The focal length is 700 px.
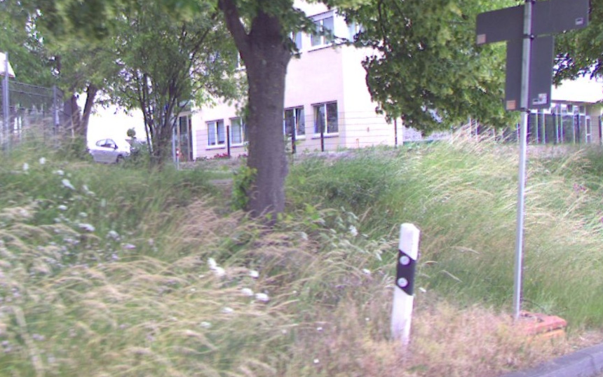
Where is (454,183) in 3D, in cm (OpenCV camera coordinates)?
(265, -9, 1330)

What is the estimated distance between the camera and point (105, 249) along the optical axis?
6.82 metres

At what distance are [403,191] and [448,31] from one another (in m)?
4.26

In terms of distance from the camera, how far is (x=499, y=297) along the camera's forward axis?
8.36 metres

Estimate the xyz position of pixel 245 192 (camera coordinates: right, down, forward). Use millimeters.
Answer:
(-632, 39, 7736)

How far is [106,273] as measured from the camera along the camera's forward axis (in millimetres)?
6022

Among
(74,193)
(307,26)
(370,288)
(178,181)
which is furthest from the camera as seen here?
(178,181)

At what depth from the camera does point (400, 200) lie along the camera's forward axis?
38.5 ft

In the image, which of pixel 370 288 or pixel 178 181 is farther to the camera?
pixel 178 181

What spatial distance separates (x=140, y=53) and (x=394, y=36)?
8.88 metres

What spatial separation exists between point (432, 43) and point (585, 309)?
10.3 feet

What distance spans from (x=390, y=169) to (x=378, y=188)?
22.7 inches

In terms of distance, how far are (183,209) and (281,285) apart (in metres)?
2.33

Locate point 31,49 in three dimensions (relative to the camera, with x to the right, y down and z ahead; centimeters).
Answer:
(-867, -434, 2131)

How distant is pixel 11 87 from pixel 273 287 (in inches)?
605

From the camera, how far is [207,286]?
6.82m

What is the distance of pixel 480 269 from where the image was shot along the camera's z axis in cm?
835

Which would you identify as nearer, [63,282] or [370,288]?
[63,282]

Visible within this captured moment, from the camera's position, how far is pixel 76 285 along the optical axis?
6050mm

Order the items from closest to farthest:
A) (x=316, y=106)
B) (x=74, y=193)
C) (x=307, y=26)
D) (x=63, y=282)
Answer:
1. (x=63, y=282)
2. (x=307, y=26)
3. (x=74, y=193)
4. (x=316, y=106)

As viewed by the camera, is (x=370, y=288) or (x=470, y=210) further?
(x=470, y=210)

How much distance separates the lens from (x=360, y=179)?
11.9 metres

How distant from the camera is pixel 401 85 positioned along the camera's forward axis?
9798mm
